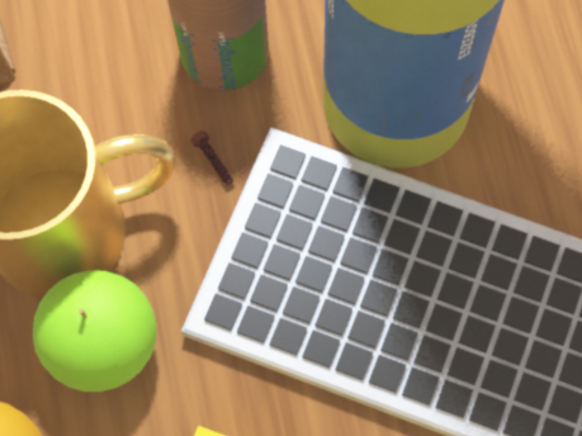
From the lens, the keyboard at 486,328 is about 60.9 centimeters away.
The Euclidean distance from the keyboard at 486,328 to the spot at 340,365 measures 8.2 centimeters.
From the lens, the spot at 244,219 is about 63.6 centimeters away.
The distance between the lens and the spot at 294,302 is 61.6 centimeters.
The camera is separated from the spot at 340,365 by 60.3 centimeters.
The straight-line distance between the spot at 277,242 and the spot at 294,302 is 3.7 centimeters.
